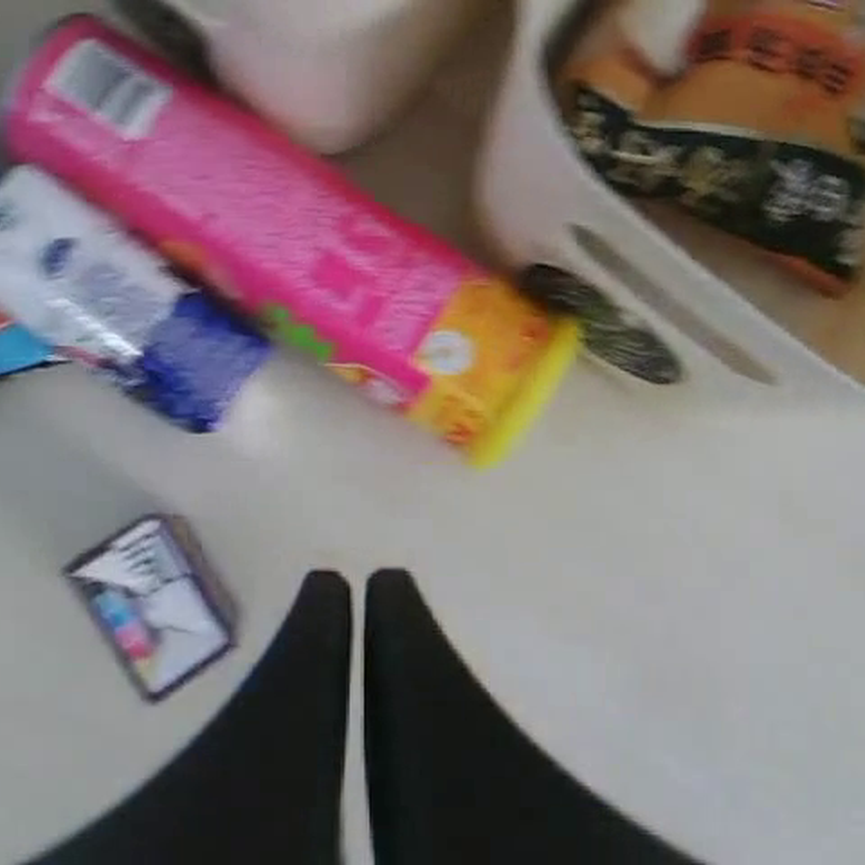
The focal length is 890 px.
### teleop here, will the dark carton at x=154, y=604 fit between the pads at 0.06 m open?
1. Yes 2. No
1

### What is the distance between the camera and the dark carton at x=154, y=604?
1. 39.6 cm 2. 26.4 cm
2

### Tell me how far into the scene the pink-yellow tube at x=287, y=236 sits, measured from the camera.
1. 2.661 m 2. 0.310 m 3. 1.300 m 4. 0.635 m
2

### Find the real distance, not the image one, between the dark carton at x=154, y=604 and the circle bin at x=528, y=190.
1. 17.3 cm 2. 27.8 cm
1

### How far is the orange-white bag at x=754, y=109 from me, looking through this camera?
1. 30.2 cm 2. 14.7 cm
1

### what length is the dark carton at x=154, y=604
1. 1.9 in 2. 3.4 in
1

